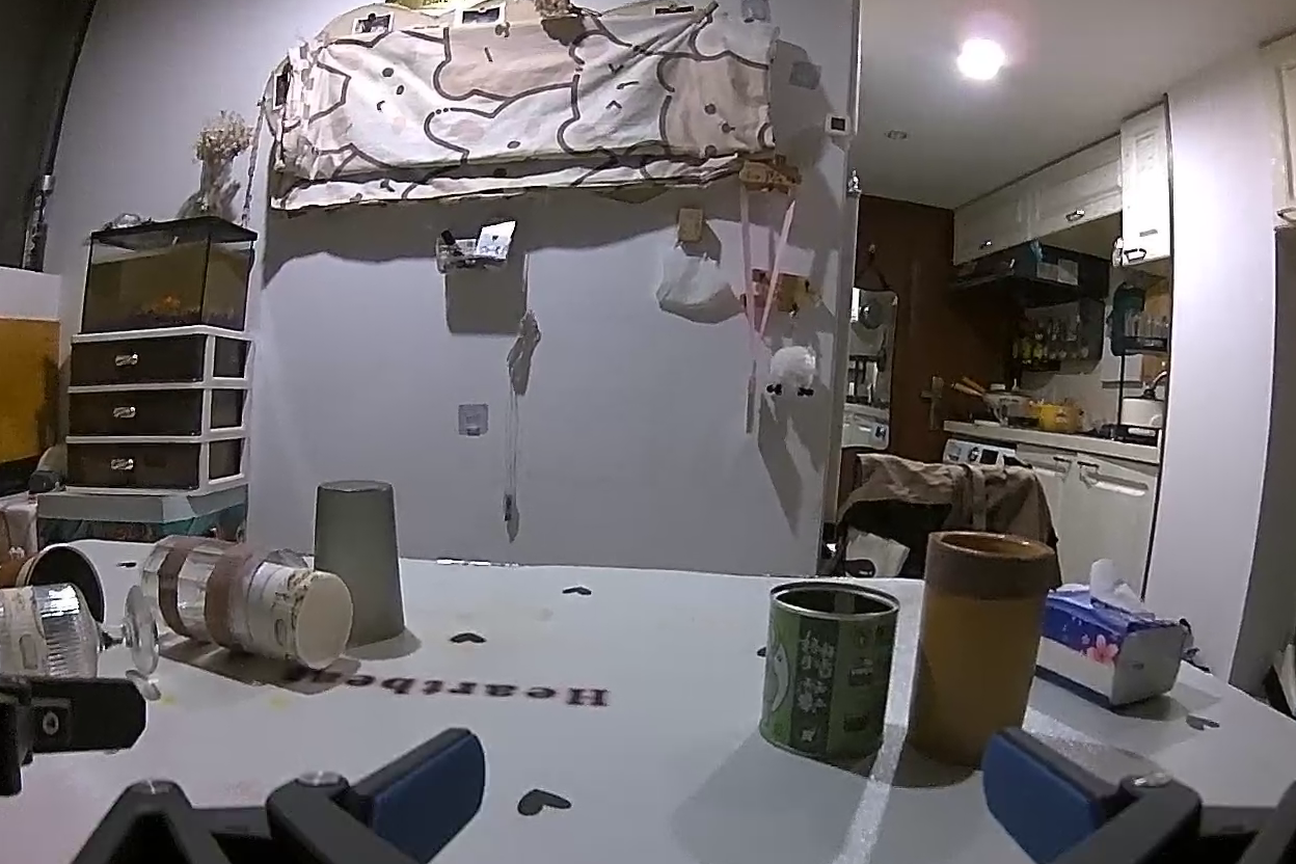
Operator: When the blue tissue pack is dragged toward the photo's centre, which side of it trails, right or left?
Robot: Right
Operator: Which side should I shove the cup from, right or left, so it slides out of the frame across the more distant side edge?
Robot: Right
